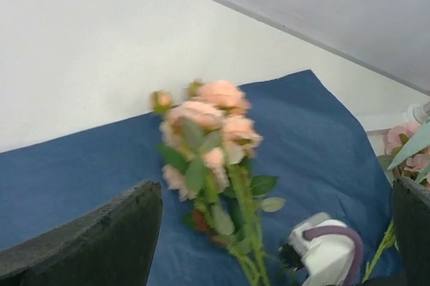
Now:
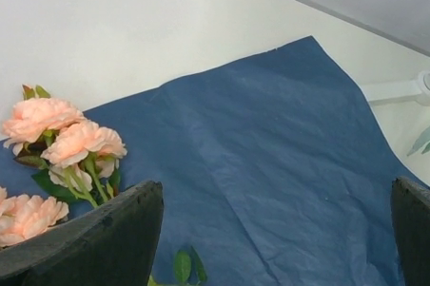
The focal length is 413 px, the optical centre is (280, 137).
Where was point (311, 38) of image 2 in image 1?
[309, 71]
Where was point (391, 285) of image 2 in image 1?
out of view
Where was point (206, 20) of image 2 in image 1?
[211, 49]
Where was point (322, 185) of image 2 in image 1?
[318, 207]
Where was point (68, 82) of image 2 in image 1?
[81, 101]
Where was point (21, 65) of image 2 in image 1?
[37, 83]
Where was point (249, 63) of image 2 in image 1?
[251, 90]
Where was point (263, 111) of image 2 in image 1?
[263, 135]
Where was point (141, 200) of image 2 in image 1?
on the gripper
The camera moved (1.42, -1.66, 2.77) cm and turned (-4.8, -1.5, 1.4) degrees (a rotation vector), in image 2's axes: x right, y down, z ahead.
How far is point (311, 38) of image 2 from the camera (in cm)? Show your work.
In image 1: (309, 71)
Lens distortion: small
Corrected for the turn = (309, 71) rotated by (4.8, 1.5, -1.4) degrees = (318, 34)
Parallax in x = 318 - 311 = 7 px, too small to triangulate
Depth: about 66.7 cm
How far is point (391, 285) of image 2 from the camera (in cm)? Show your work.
In image 1: out of view, so can't triangulate
Depth: about 51.6 cm
